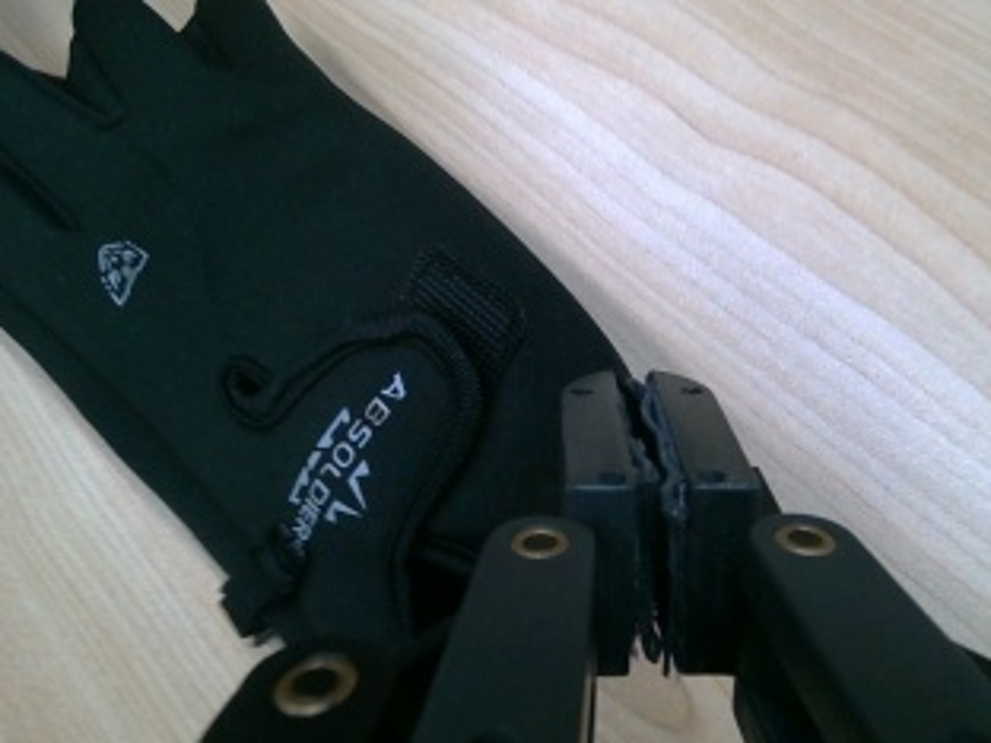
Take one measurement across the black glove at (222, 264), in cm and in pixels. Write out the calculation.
True span: about 10.7 cm
Edge pixels: (67, 391), (390, 128)
Apparent span = sqrt((390 - 67)^2 + (391 - 128)^2) = 417 px
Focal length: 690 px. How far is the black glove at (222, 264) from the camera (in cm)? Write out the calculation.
Depth = focal length * true span / apparent span = 690 * 10.7 / 417 = 17.7 cm
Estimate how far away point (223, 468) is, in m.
0.162
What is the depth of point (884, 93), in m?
0.186
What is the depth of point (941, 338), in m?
0.165
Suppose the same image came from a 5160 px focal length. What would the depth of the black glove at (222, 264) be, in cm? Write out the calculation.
Depth = focal length * true span / apparent span = 5160 * 10.7 / 417 = 132.4 cm
